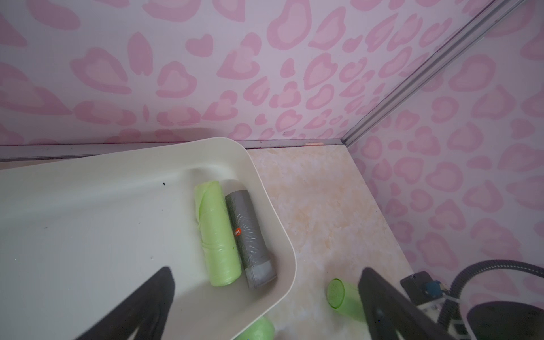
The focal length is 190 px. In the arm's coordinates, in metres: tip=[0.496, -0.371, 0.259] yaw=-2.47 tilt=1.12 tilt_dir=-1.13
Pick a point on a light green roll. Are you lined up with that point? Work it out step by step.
Light green roll: at (219, 235)
Going straight down, the gripper lands at: (195, 297)
Offset right in the image ≈ 0.012 m
Offset up in the image ≈ 0.072 m
Image right, in the arm's axes = (cos(yaw), sin(yaw)) = (cos(-2.47), sin(-2.47)) = (-0.783, -0.622)
Image up, in the arm's axes = (-sin(yaw), cos(yaw)) = (0.622, -0.783)
Move = offset right × image right + offset up × image up = 0.012 × (-0.783, -0.622) + 0.072 × (0.622, -0.783) = (0.035, -0.064) m
Goal = tip + move = (0.496, -0.371) + (0.035, -0.064) = (0.531, -0.435) m
Distance to move = √(0.035² + (-0.064)²) = 0.073 m
Lined up (within 0.02 m)? 0.073 ≥ 0.02, so no
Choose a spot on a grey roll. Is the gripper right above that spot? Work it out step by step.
Grey roll: at (249, 235)
Going straight down, the gripper lands at: (195, 297)
Offset right in the image ≈ 0.062 m
Offset up in the image ≈ 0.080 m
Image right, in the arm's axes = (cos(yaw), sin(yaw)) = (cos(-2.47), sin(-2.47)) = (-0.783, -0.622)
Image up, in the arm's axes = (-sin(yaw), cos(yaw)) = (0.622, -0.783)
Move = offset right × image right + offset up × image up = 0.062 × (-0.783, -0.622) + 0.080 × (0.622, -0.783) = (0.001, -0.101) m
Goal = tip + move = (0.496, -0.371) + (0.001, -0.101) = (0.497, -0.472) m
Distance to move = √(0.001² + (-0.101)²) = 0.101 m
Lined up (within 0.02 m)? 0.101 ≥ 0.02, so no
